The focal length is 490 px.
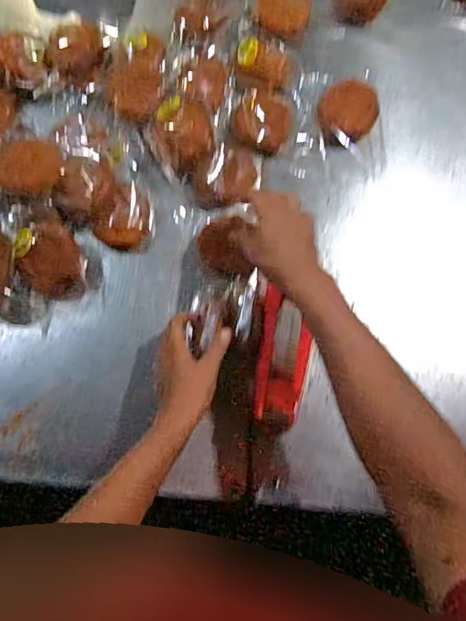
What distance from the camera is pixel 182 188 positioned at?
70.8 centimetres

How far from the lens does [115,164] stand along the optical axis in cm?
69.8

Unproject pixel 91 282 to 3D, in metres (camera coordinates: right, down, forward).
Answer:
(-0.208, -0.043, 0.707)

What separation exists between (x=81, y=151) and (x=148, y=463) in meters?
0.439

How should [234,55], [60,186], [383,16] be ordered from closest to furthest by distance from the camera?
[60,186] → [234,55] → [383,16]

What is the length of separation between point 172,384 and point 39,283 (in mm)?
264

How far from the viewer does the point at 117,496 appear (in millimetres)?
532

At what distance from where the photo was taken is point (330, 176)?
2.477 ft

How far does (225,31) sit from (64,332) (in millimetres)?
547

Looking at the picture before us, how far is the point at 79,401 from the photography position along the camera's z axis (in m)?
0.701

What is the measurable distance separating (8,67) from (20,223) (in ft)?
0.881

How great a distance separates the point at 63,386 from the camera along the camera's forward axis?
2.295 ft

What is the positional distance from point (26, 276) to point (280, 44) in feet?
1.853

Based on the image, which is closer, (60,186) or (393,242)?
(60,186)

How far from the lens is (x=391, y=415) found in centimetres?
48.3

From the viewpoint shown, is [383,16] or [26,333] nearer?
[26,333]

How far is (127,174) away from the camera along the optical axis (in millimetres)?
698

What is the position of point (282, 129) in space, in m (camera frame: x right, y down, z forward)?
(0.079, -0.289, 0.752)

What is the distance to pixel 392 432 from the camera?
0.477 metres

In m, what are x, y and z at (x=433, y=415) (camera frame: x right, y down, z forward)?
(0.182, 0.093, 0.476)

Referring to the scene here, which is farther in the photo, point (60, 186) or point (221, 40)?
point (221, 40)

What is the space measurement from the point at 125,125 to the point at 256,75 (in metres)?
0.227

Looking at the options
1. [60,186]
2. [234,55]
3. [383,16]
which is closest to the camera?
[60,186]
